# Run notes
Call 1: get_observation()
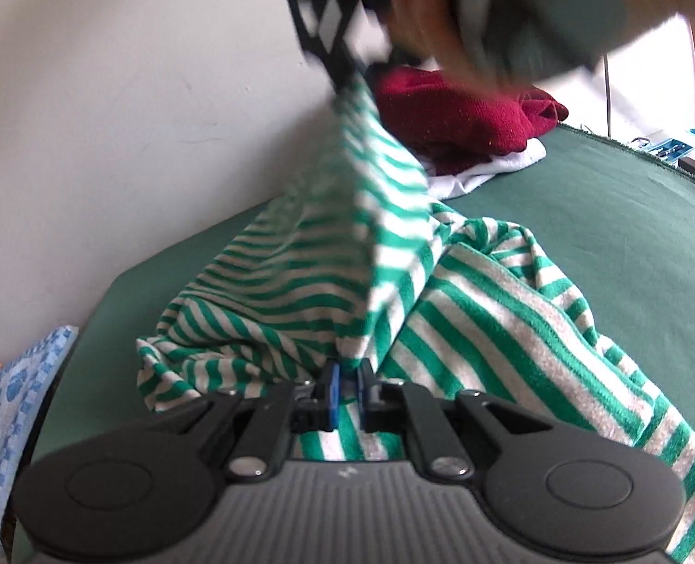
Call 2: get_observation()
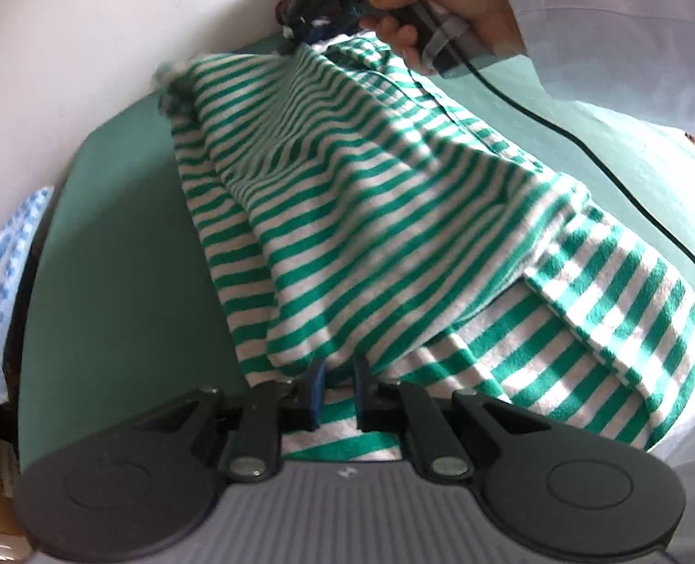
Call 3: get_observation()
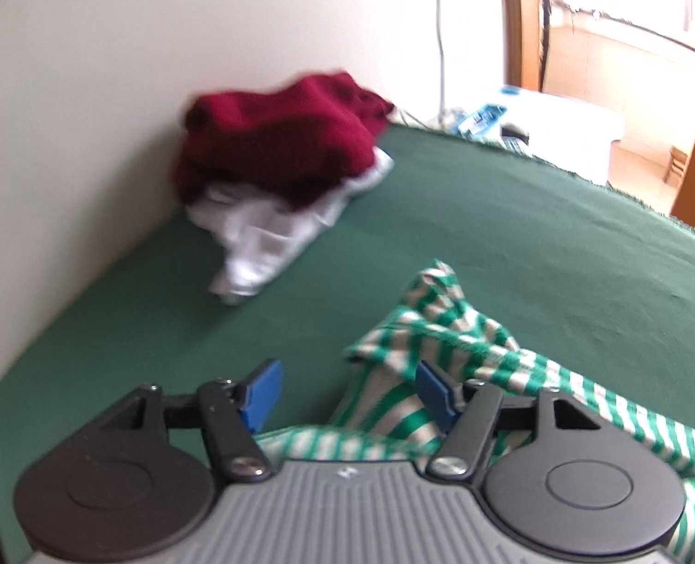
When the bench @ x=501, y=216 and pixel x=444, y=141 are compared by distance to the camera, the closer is the bench @ x=501, y=216.
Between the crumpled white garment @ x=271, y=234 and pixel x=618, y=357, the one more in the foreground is pixel x=618, y=357.
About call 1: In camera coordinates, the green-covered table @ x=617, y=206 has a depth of 9.3 inches.
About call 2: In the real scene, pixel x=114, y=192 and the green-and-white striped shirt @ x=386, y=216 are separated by 13.8 inches, point to point.
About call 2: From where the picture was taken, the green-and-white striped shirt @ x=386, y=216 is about 7.9 inches away.
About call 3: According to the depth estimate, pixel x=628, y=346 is 7.8 inches from the camera.
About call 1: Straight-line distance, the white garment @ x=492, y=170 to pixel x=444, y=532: 14.3 inches.
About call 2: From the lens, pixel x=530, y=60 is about 13.7 inches away.
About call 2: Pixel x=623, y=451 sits 2.1 inches from the camera.
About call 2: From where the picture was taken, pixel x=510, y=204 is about 7.2 inches away.
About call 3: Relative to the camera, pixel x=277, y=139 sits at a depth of 12.4 inches.
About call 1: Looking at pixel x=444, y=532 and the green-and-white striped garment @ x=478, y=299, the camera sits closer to pixel x=444, y=532.
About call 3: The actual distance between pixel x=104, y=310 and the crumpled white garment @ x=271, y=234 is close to 8.3 inches.
